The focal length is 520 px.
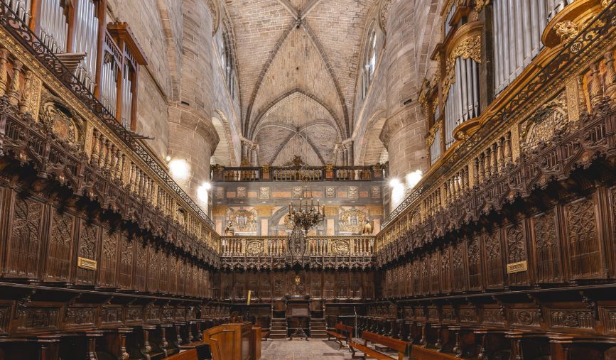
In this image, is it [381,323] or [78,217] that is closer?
[78,217]

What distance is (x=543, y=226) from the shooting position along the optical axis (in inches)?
300

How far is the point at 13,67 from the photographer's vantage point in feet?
21.6

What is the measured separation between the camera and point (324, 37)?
1333 inches

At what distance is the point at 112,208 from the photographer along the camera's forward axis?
899cm

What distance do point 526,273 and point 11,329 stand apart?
6.99 m

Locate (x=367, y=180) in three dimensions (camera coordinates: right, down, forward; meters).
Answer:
(3.04, 0.00, 26.72)

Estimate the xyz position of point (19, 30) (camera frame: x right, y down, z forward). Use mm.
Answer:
(-3800, -1975, 6776)

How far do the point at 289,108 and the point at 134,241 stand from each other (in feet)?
103

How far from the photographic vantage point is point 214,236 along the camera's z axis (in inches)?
821

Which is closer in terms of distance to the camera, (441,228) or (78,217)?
(78,217)

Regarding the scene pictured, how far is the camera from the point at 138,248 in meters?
11.3

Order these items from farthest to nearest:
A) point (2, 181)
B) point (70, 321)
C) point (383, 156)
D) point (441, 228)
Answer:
point (383, 156) → point (441, 228) → point (70, 321) → point (2, 181)

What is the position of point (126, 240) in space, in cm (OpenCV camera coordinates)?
(-371, 123, 1057)

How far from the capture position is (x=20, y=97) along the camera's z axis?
22.2 feet

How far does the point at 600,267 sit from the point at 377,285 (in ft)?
50.8

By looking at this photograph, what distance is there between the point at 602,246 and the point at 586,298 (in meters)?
0.66

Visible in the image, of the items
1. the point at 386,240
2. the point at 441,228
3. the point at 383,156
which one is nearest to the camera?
the point at 441,228

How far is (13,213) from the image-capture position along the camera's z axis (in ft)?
21.0

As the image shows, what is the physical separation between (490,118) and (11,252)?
7.77m

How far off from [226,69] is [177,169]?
13650mm

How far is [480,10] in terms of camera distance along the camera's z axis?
41.9 ft

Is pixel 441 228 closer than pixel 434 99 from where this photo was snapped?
Yes
